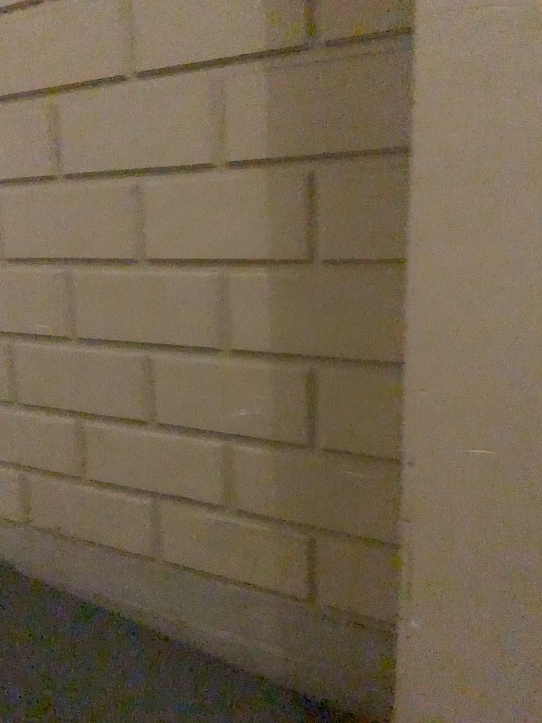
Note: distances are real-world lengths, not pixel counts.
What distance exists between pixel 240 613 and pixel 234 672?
0.19m

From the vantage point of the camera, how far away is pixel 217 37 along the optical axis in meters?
1.73

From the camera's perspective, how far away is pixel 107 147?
1988 mm

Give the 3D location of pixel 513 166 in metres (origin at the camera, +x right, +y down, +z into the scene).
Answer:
(0.47, -0.36, 1.14)

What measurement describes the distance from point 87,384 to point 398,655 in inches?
54.9

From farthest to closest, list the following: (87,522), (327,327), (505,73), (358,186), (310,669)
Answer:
(87,522), (310,669), (327,327), (358,186), (505,73)

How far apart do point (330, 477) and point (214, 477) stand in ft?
1.40

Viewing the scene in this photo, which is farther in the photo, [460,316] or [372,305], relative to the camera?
[372,305]

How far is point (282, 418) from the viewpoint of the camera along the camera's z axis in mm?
1872

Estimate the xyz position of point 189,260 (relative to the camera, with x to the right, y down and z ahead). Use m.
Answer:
(-0.26, -0.30, 1.92)

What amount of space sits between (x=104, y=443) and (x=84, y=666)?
0.75 m

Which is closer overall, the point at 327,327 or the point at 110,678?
the point at 327,327

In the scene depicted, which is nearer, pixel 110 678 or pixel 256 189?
pixel 256 189

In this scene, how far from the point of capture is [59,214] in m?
2.14

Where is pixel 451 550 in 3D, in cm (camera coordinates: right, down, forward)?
(41, 44, 134)

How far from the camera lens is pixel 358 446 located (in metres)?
1.77

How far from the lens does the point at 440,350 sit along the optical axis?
127 centimetres

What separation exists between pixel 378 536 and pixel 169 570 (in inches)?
33.6

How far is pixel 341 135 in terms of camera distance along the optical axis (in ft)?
5.32

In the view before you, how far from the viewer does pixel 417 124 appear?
122 cm

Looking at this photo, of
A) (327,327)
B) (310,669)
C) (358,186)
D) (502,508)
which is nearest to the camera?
(502,508)

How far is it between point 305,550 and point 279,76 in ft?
4.69

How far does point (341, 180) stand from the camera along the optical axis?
1.65m
